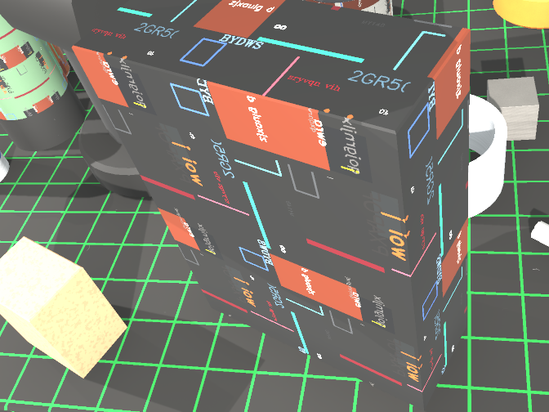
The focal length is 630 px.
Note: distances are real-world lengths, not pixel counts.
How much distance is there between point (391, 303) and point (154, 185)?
0.480 ft

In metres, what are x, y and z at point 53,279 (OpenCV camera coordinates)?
(-0.139, 0.046, 0.404)

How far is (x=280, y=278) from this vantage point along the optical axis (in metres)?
0.349

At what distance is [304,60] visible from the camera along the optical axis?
0.248 m

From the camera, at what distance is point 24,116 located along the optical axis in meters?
0.594

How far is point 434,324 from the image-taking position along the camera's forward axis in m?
0.329

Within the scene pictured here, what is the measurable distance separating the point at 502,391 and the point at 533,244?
0.372ft

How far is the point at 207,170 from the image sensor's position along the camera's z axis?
0.305 metres

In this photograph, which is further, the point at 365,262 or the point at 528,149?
the point at 528,149

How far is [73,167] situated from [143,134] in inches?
11.98

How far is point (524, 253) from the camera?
0.427 meters

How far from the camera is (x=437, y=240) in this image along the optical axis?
0.944ft

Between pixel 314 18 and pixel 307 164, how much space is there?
0.064 meters

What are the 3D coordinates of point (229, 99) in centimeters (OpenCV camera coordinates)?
(-1.8, -4.2, 25.2)

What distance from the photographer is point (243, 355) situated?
42.3 cm

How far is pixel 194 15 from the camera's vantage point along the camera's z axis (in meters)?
0.289

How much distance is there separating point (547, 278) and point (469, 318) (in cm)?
6.1

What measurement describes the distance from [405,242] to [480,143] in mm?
266

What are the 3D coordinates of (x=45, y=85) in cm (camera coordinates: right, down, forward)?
(-20.9, -11.0, 58.8)
